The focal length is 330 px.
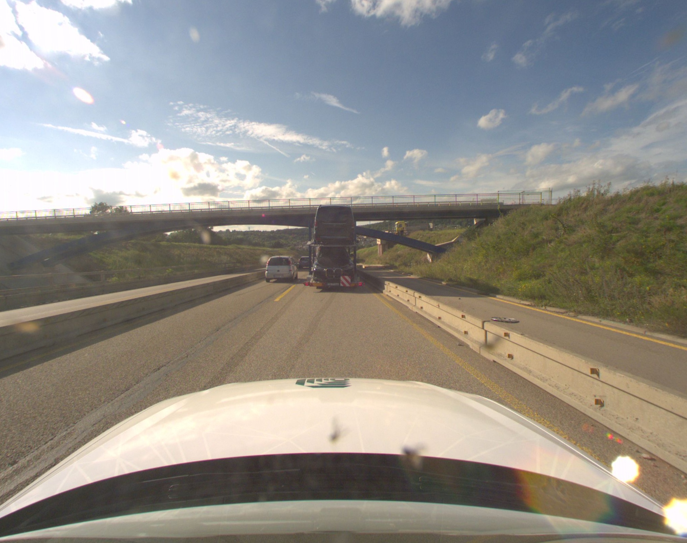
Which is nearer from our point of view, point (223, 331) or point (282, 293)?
point (223, 331)

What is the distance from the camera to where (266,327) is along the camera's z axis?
7.02 m

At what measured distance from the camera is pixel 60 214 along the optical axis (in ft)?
125

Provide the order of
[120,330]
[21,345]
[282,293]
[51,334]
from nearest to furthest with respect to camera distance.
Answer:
[21,345]
[51,334]
[120,330]
[282,293]

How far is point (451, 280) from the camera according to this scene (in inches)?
629

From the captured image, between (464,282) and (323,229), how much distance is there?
691cm

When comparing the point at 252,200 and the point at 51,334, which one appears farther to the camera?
the point at 252,200

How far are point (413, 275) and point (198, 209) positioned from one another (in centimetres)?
3013

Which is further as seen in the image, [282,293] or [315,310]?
[282,293]

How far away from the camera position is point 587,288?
29.8 ft

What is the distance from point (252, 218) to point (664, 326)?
39.7 meters

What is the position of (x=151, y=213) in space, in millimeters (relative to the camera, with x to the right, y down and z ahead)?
(-23736, -7086, 38394)

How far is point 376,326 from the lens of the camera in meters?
7.06

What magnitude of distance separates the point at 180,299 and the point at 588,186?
2258 centimetres

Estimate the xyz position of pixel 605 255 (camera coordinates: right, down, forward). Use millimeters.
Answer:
(9972, -638, 13466)

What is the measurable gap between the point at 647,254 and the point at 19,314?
2064 centimetres

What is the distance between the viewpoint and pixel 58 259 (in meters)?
45.8

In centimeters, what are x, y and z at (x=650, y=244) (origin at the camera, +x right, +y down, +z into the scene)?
(1029, -94, 1194)

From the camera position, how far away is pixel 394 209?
39.2 meters

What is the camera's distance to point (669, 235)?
1250 centimetres

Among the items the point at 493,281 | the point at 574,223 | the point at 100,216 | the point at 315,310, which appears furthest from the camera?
the point at 100,216

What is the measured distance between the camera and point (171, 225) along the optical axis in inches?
1602

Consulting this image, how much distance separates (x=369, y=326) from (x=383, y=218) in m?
38.0
